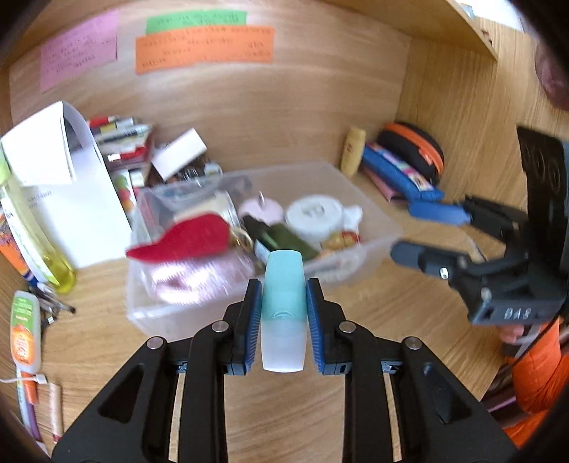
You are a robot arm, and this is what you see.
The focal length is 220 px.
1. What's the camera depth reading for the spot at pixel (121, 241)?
approximately 22.1 cm
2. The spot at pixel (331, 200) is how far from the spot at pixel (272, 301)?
approximately 16.2 cm
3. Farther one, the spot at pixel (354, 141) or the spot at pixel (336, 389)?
the spot at pixel (354, 141)
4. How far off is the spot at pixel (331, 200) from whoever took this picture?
approximately 24.3 cm
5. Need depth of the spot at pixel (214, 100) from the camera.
approximately 27.8 cm
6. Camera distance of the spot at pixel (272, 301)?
approximately 10.9 cm
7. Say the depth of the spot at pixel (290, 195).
approximately 31.6 cm
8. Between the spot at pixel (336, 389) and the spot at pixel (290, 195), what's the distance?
approximately 25.4 cm
